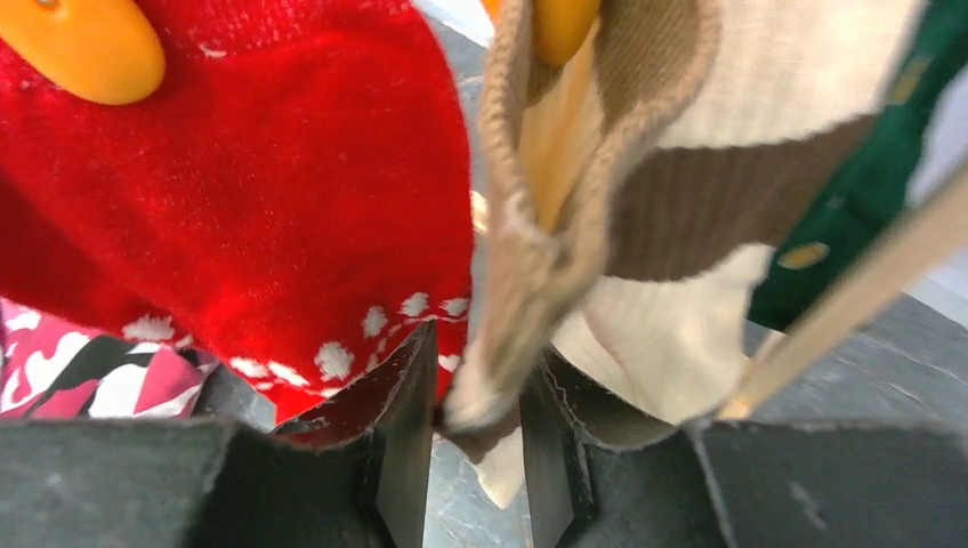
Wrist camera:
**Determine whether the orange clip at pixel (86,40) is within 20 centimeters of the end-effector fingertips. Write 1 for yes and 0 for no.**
1

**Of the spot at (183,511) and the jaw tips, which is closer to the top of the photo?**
the jaw tips

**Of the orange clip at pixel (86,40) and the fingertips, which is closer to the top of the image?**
the orange clip at pixel (86,40)

